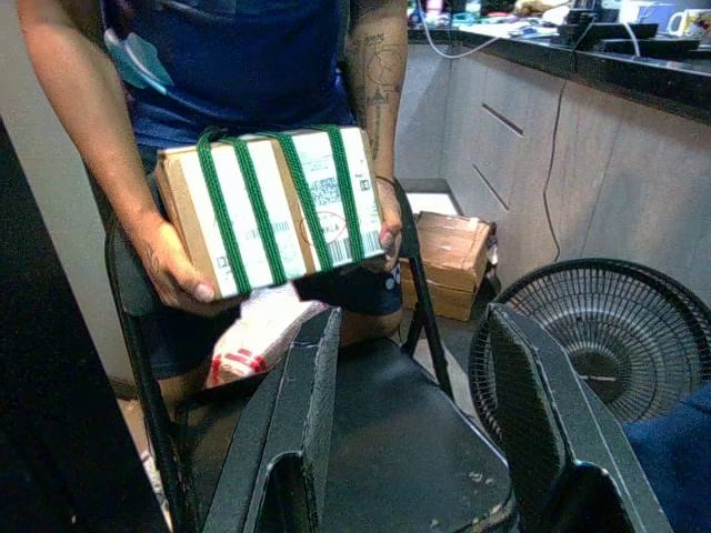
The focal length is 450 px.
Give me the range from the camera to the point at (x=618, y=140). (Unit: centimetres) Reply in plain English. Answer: The point at (x=618, y=140) sits 82.1 centimetres from the camera.
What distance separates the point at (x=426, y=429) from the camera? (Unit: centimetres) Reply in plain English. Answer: The distance from the camera to the point at (x=426, y=429) is 61.8 centimetres.
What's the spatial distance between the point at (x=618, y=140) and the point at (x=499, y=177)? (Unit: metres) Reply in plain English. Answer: The actual distance between the point at (x=618, y=140) and the point at (x=499, y=177) is close to 0.551 metres.
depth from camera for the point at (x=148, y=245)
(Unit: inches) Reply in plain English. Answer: The depth of the point at (x=148, y=245) is 17.4 inches.
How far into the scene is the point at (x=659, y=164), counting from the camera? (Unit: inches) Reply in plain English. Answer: Along the camera's viewing axis, the point at (x=659, y=164) is 28.5 inches out.
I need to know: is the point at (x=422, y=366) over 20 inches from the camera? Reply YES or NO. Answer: YES
